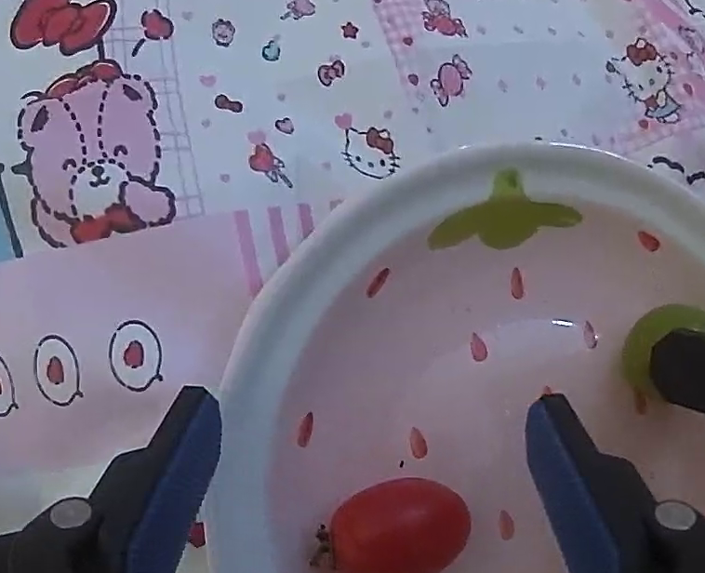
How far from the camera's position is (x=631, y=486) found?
3.19 inches

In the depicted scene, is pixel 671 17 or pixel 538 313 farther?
pixel 671 17

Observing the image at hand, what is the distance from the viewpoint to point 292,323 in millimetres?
142

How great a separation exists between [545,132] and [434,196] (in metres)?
0.052

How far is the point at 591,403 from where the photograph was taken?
168mm

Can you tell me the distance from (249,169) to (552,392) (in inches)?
4.42

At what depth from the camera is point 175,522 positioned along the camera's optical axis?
8.9 centimetres

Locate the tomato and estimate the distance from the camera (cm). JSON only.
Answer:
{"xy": [401, 528], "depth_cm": 12.9}

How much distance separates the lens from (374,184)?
0.495ft

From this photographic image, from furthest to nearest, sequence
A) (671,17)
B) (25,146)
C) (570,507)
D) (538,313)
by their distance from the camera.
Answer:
(671,17) → (538,313) → (25,146) → (570,507)

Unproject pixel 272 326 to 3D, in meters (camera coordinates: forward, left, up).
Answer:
(0.139, 0.019, -0.010)

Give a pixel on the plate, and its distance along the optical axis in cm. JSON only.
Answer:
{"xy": [275, 310], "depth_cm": 14.0}

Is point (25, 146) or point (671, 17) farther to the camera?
point (671, 17)

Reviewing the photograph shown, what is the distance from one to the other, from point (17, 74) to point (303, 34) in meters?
0.098

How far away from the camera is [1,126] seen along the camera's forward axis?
0.467ft

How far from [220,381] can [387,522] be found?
0.054 meters

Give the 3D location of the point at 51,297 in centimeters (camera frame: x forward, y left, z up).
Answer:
(13.9, 8.1, -0.4)

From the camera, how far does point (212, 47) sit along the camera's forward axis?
0.172 meters

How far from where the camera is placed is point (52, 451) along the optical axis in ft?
0.450
